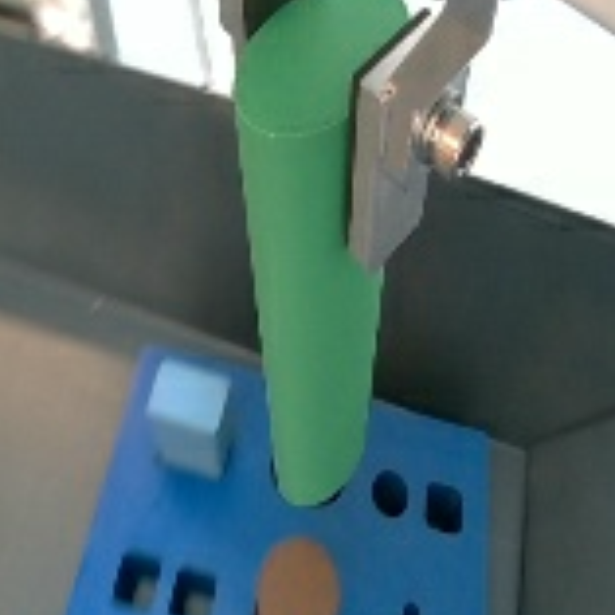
Operator: Please report the distance between the lens and the spot at (276, 186). (in centimeters) Format: JSON
Robot: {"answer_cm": 12.8}
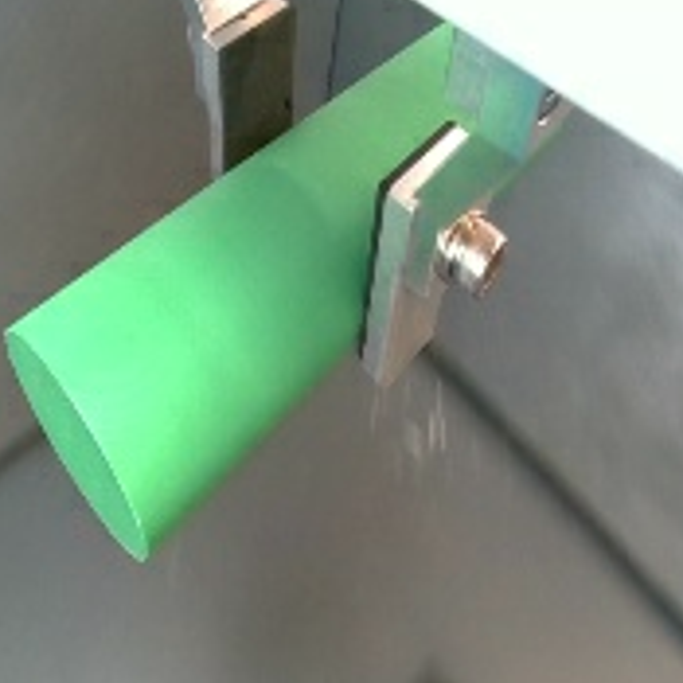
Operator: Please report the distance between the lens and the spot at (361, 493). (in centimeters) Format: JSON
Robot: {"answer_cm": 33.1}
